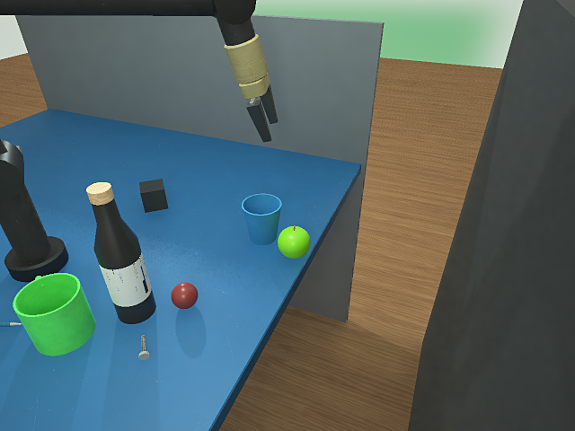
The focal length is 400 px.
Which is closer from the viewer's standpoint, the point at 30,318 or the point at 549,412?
the point at 549,412

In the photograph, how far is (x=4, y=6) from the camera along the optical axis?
0.521 metres

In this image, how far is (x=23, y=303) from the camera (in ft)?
1.891

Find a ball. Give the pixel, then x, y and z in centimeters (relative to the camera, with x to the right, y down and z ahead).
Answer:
[184, 295], at (-16.2, 12.6, 62.8)

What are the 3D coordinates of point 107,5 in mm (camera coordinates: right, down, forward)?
(-259, -302, 574)

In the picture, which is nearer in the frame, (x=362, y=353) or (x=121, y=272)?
(x=121, y=272)

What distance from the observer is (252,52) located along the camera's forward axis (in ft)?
2.318

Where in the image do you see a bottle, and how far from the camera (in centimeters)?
[120, 259], 55.5 centimeters

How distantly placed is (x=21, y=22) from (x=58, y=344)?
118.6 cm

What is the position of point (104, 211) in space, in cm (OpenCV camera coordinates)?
(-24.0, -0.5, 52.5)

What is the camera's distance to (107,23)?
1.149m

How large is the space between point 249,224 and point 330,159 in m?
0.420

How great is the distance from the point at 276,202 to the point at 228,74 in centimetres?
48.5

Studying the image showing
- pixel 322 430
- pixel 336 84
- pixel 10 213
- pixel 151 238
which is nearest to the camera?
pixel 10 213

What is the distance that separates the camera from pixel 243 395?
47.45 inches

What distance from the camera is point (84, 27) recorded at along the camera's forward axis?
1186mm

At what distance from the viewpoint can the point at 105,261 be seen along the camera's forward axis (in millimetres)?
554

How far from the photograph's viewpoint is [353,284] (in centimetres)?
159.3

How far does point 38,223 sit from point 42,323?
22.1 centimetres

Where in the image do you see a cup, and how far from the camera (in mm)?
(261,224), 748 mm

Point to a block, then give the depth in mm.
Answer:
[153,195], 867 mm
